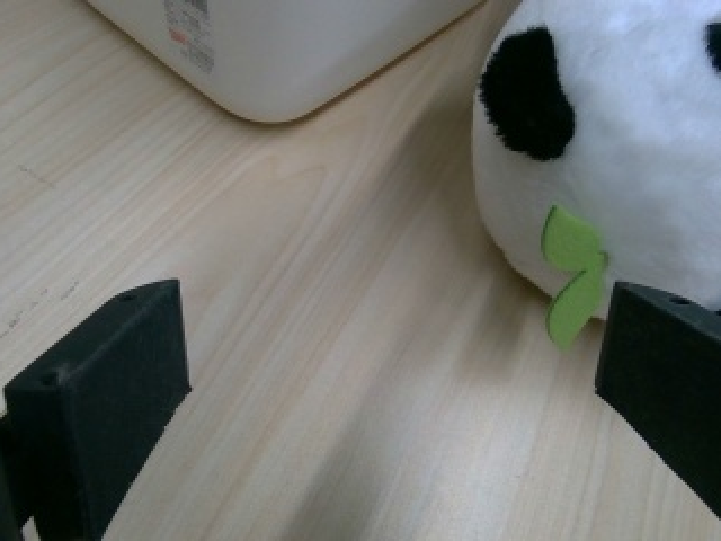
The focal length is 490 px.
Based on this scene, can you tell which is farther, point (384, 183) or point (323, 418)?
point (384, 183)

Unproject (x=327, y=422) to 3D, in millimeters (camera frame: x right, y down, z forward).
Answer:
(-12, 54, 172)

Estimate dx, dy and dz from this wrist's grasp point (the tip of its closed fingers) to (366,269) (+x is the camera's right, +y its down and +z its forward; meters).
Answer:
(-0.005, -0.007, 0.093)

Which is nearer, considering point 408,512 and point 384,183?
point 408,512

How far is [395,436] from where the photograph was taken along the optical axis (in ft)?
0.571

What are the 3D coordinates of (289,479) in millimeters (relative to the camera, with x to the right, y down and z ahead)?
(-23, 69, 160)

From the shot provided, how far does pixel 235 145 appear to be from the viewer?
22.5cm

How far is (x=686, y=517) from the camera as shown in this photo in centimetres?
18.1

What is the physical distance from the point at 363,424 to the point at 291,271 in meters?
0.066

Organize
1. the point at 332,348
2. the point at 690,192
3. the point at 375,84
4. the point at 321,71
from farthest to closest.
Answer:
the point at 375,84
the point at 321,71
the point at 332,348
the point at 690,192

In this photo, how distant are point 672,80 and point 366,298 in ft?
0.404

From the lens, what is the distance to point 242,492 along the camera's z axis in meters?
0.155

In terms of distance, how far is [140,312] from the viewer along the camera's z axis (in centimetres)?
7.9

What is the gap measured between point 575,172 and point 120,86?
0.205 m

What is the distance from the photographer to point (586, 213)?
15.4 cm

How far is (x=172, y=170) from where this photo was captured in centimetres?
21.1

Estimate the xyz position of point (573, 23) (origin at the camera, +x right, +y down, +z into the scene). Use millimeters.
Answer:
(63, -73, 145)

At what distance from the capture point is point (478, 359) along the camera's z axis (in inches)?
7.70

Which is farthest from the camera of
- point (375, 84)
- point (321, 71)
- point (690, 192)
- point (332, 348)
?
point (375, 84)

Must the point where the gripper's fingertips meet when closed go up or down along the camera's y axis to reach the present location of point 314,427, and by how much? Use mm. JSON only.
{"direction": "down", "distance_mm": 48}

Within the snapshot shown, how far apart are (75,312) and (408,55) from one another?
8.72 inches

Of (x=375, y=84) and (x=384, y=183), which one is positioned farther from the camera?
(x=375, y=84)

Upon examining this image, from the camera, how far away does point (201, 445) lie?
0.159 meters

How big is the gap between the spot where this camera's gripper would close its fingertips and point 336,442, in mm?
79

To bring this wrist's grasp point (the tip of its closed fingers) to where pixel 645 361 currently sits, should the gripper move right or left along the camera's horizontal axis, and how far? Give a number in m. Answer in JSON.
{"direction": "right", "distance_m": 0.043}

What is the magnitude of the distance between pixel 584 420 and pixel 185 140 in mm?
206

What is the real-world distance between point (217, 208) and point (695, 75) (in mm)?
170
